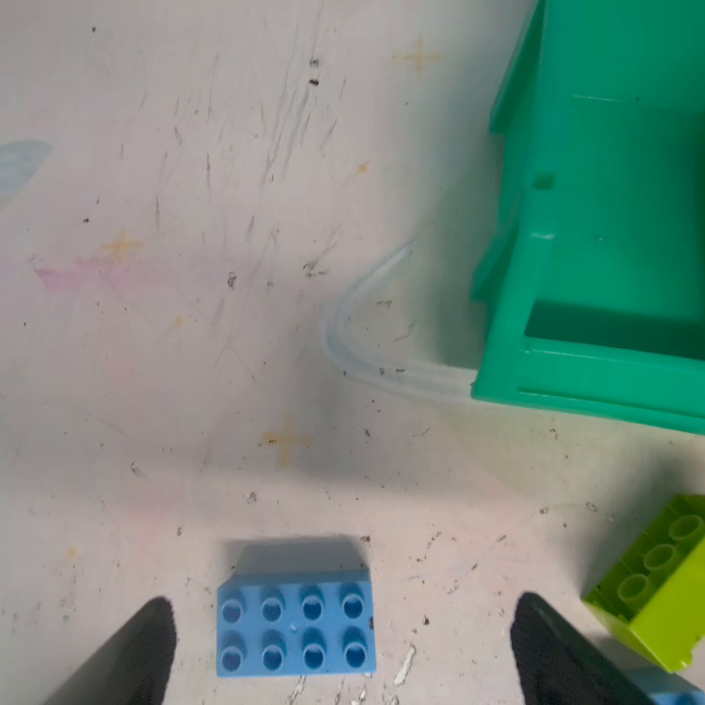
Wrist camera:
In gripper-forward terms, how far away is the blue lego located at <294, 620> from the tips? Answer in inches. about 1.7 inches
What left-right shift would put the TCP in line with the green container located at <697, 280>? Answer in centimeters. right: 17.5 centimeters
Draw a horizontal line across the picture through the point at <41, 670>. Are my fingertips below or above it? above
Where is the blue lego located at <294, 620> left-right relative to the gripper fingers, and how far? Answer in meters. left: 0.018 meters
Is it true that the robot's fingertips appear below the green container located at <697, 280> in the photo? yes
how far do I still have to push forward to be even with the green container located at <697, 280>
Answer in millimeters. about 128 millimeters
